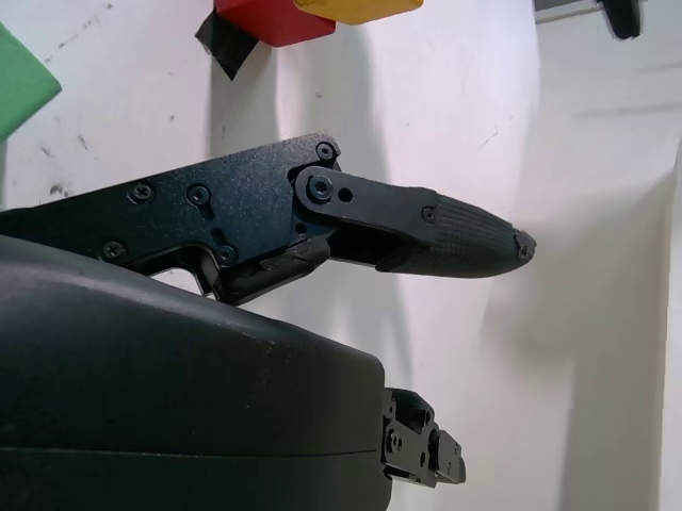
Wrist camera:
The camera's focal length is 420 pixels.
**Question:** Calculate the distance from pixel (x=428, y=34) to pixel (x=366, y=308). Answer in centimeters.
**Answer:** Roughly 28.2 centimeters.

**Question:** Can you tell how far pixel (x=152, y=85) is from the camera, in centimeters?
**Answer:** 20.2 centimeters or so.

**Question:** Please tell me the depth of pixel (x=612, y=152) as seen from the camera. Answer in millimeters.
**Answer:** Depth: 868 millimeters.

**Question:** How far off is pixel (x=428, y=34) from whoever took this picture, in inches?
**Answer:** I'd say 16.6 inches.

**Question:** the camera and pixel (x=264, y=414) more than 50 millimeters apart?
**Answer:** yes

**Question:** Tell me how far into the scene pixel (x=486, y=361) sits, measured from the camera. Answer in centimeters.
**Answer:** It's 79.1 centimeters away.

